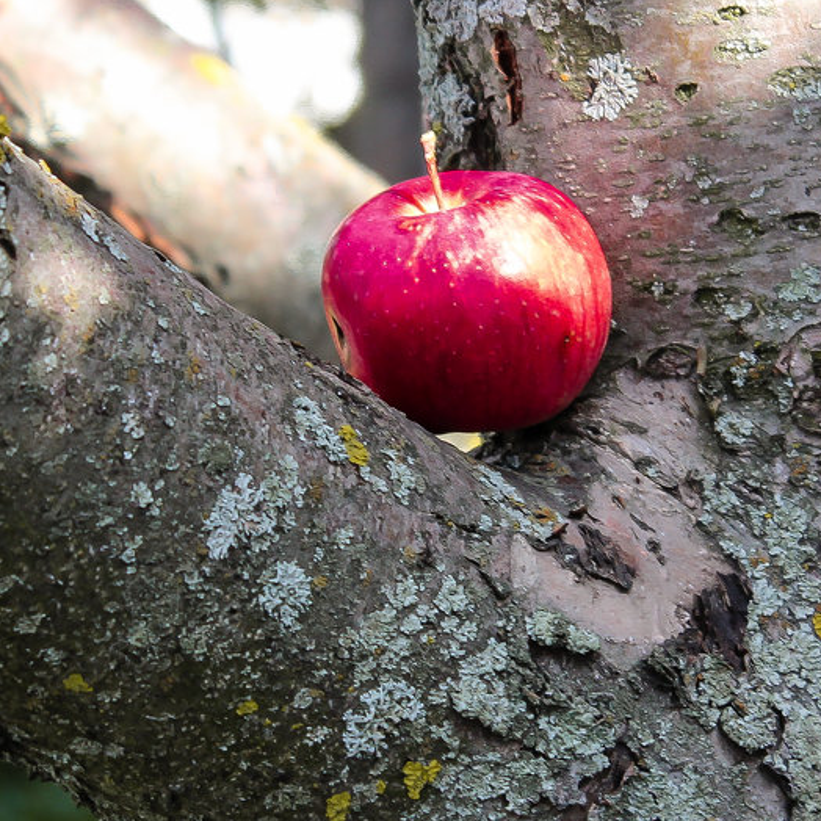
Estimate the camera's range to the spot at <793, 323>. 434 mm
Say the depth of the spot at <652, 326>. 454 mm
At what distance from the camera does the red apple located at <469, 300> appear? 451 mm
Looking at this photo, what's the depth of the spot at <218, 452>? 371 mm
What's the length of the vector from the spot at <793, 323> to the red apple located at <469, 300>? 75 mm
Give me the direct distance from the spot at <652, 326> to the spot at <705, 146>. 45 mm
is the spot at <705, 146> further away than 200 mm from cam Yes
